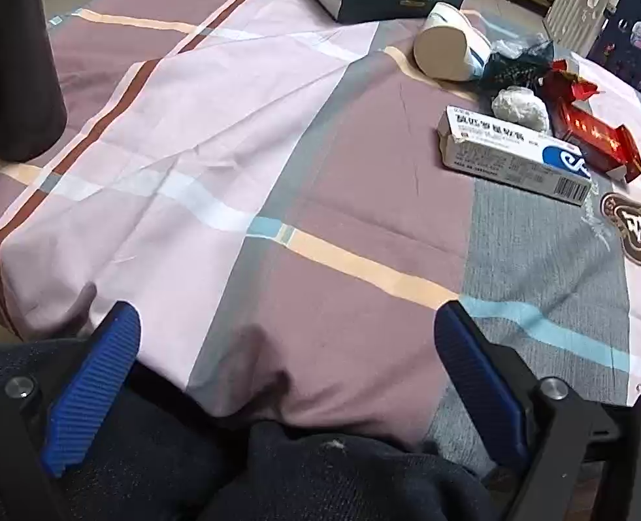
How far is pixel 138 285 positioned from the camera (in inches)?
7.13

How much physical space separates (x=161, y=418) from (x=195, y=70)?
24.3cm

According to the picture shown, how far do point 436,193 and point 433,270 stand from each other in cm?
6.0

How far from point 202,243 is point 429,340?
0.129 m

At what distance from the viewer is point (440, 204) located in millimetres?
253

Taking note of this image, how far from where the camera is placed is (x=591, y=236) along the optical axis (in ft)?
0.870

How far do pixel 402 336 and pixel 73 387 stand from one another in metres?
0.160

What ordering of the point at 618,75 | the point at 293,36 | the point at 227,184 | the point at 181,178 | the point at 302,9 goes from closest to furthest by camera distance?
the point at 181,178 → the point at 227,184 → the point at 293,36 → the point at 302,9 → the point at 618,75

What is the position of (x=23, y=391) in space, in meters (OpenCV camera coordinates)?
(-0.058, 0.030, 0.062)

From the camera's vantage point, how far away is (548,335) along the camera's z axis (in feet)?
0.710

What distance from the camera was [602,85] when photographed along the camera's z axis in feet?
1.368

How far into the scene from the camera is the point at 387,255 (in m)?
0.225

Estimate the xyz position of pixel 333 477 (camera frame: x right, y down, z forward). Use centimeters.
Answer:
(0.6, 7.2, 11.9)

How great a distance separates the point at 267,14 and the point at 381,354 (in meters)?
0.332

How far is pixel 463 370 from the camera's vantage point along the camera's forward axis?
9.9 centimetres

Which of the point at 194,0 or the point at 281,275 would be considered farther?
the point at 194,0

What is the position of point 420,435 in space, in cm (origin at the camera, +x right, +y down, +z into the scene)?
(4.8, 8.5, 17.7)

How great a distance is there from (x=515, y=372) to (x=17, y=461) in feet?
0.330

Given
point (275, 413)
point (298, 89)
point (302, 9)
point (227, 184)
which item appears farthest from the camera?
point (302, 9)

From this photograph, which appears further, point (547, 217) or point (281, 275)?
point (547, 217)

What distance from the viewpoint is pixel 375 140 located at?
27.0 cm

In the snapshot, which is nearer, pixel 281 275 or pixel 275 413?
pixel 275 413

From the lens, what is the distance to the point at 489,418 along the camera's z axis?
82 millimetres
